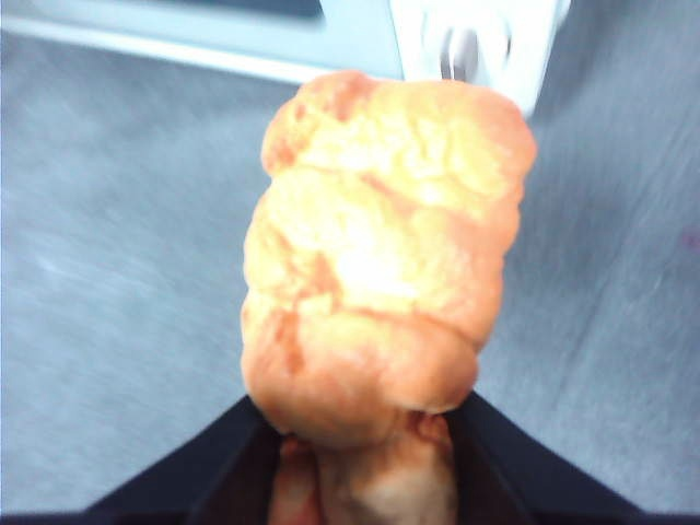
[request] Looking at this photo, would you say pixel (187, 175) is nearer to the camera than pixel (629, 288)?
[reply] No
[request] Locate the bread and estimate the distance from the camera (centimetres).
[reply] (384, 263), 8.3cm
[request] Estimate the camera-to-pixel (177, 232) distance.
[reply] 30.7cm
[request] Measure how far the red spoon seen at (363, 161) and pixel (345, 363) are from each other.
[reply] I can't answer that: there isn't a red spoon in the photo.
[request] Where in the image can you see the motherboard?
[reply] No motherboard in view, so I can't say.
